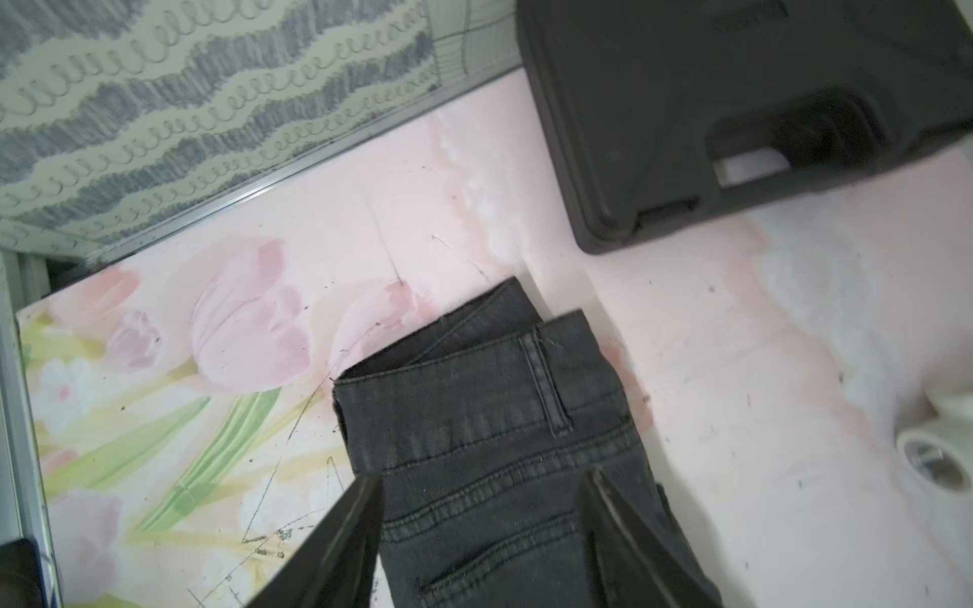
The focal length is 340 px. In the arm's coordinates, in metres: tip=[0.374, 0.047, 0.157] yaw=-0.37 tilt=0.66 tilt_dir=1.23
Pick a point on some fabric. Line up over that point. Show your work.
Fabric: pixel (481, 412)
Where the gripper would land: (487, 421)
Gap right in the picture ≈ -0.004 m
Gap up in the picture ≈ 0.006 m
Picture right, in the arm's axes = (cos(yaw), sin(yaw)) = (cos(-0.37), sin(-0.37)) = (0.932, -0.362)
Picture up, in the arm's axes = (-sin(yaw), cos(yaw)) = (0.362, 0.932)
Move = gap right × picture right + gap up × picture up = -0.004 × (0.932, -0.362) + 0.006 × (0.362, 0.932) = (-0.002, 0.007) m
Goal = tip + move = (0.374, 0.047) + (-0.002, 0.007) = (0.372, 0.054) m
Distance to move = √((-0.002)² + 0.007²) = 0.007 m
Already lined up (within 0.02 m)? 0.007 < 0.02, so yes
